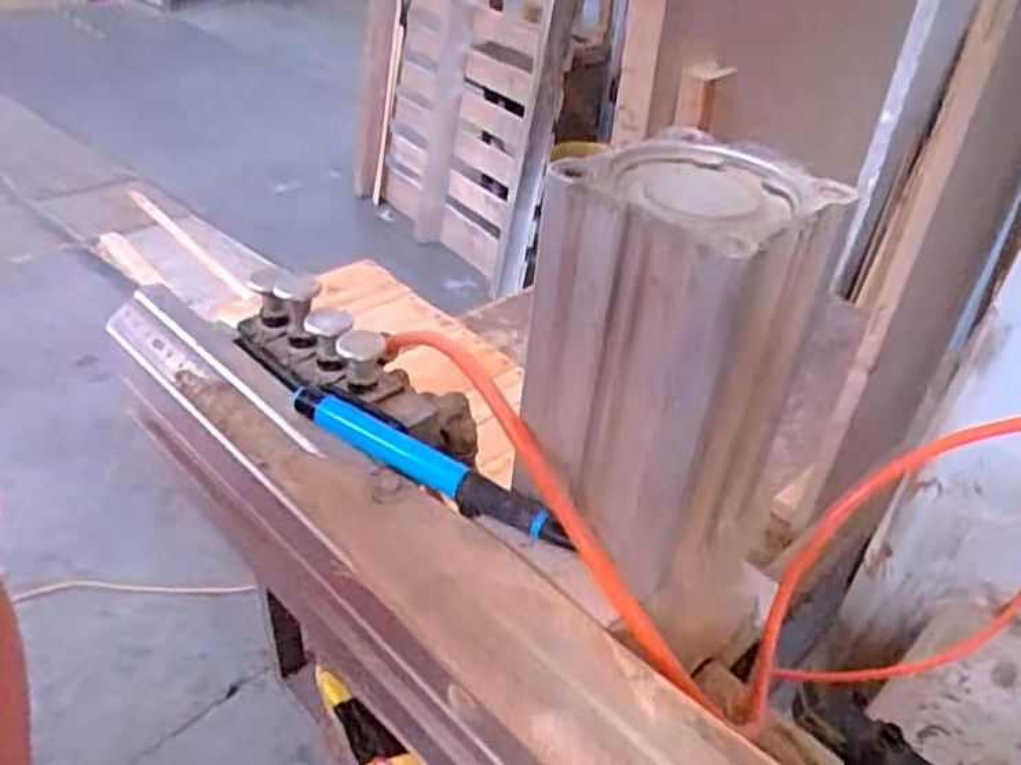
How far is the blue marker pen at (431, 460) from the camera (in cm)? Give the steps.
Opposite edges: (293, 398), (574, 546)
Real size across the line of sight ≈ 11.3 cm
Size in pixels = sqrt((574 - 293)^2 + (546 - 398)^2) = 318 px
Focal length ≈ 820 px
Distance = focal length * real size / size in pixels = 820 * 11.3 / 318 = 29.1 cm
